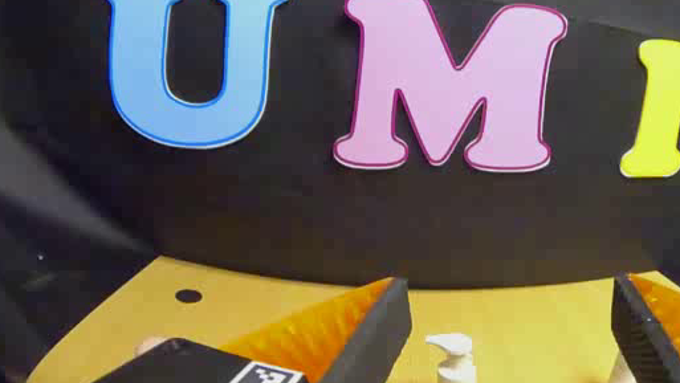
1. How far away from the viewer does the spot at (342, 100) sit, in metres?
Somewhere near 0.662 m.
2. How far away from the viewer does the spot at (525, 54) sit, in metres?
Somewhere near 0.610 m.
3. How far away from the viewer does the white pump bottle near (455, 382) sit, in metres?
Somewhere near 0.451 m.
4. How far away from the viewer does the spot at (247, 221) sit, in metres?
Somewhere near 0.808 m.
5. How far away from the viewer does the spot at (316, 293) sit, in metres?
Somewhere near 0.869 m.
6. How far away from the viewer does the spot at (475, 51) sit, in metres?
Somewhere near 0.615 m.
